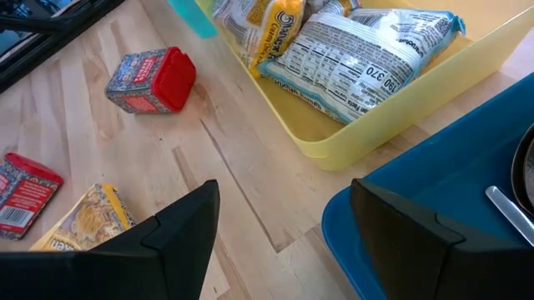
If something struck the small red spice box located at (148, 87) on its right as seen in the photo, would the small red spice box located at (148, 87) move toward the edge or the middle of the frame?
the edge

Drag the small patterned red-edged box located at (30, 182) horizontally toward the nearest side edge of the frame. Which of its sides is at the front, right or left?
left

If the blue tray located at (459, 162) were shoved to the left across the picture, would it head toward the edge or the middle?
the middle

